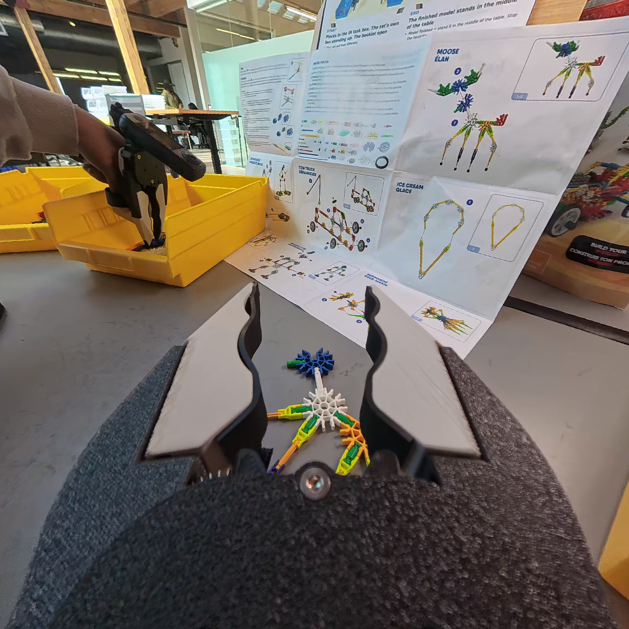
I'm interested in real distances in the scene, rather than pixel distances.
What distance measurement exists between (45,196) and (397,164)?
2.716 ft

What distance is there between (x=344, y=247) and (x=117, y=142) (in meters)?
0.363

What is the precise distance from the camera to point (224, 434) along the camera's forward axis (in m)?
0.065

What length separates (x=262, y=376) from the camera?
9.87 inches

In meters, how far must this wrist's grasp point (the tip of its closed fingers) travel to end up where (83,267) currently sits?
0.475

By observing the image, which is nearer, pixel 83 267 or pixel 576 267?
pixel 576 267

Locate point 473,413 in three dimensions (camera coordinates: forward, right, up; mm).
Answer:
(70, 42, -26)

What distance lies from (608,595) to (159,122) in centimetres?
418.6

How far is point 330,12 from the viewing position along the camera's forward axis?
395 millimetres

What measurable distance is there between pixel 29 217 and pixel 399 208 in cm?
80.0

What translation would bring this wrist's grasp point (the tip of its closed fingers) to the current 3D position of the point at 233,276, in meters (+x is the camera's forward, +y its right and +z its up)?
(0.259, -0.126, 0.046)

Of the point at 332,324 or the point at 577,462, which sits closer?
the point at 577,462

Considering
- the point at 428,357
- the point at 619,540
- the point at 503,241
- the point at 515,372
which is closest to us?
the point at 428,357

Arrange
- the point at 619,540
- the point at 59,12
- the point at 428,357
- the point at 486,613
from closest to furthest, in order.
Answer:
the point at 486,613 → the point at 428,357 → the point at 619,540 → the point at 59,12

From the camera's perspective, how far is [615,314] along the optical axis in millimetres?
327

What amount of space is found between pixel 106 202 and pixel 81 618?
558 millimetres

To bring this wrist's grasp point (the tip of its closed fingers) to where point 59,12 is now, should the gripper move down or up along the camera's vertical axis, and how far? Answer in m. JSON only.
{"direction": "up", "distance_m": 5.570}

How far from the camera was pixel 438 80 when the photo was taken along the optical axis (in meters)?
0.309

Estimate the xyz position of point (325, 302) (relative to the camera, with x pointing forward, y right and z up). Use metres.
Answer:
(0.351, 0.015, 0.016)

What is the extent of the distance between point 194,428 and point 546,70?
421 millimetres

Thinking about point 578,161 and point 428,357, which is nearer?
point 428,357

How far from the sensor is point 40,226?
0.441 metres

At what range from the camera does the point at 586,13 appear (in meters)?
0.267

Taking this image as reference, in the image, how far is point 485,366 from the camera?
0.260m

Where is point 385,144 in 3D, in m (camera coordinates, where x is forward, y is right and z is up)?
(0.357, 0.096, 0.231)

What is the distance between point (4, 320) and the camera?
1.050 feet

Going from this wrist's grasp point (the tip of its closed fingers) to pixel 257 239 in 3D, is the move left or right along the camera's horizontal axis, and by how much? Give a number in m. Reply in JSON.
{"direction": "left", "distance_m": 0.116}
